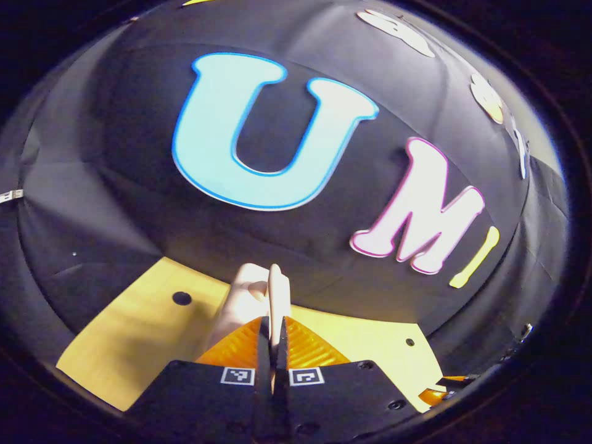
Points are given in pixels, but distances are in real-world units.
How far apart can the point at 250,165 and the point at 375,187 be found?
231mm

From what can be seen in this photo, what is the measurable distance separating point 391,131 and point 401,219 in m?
0.197

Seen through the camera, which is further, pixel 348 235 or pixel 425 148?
pixel 348 235

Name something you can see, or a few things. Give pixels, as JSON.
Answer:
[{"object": "light yellow wooden table", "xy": [139, 336]}]

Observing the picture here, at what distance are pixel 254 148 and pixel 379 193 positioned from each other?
245mm

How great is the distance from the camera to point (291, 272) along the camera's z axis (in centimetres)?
47.2

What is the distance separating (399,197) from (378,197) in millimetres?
44

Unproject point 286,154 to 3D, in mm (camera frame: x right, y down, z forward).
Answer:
(-14, -126, 307)

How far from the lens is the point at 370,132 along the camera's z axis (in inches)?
11.50

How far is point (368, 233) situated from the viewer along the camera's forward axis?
39.1 centimetres

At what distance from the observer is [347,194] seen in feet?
1.166

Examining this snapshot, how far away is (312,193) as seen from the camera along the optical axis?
0.344 metres

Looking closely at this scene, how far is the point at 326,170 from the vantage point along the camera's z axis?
0.317 meters

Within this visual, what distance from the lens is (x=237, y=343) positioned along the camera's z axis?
0.086m

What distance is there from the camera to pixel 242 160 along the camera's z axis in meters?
0.309

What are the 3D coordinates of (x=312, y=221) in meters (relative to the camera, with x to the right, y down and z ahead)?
(0.034, -0.001, 0.389)
